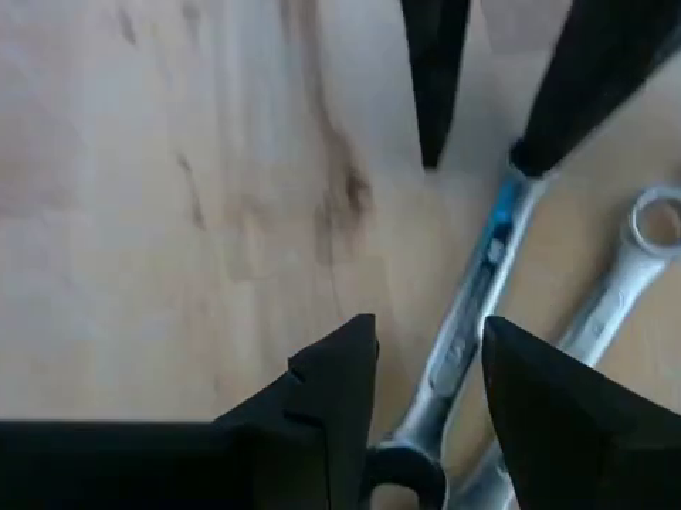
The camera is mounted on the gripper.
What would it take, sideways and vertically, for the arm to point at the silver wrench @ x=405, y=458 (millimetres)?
left: 2 millimeters, then down: 31 millimeters
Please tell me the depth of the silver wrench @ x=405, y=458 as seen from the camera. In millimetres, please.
115 millimeters
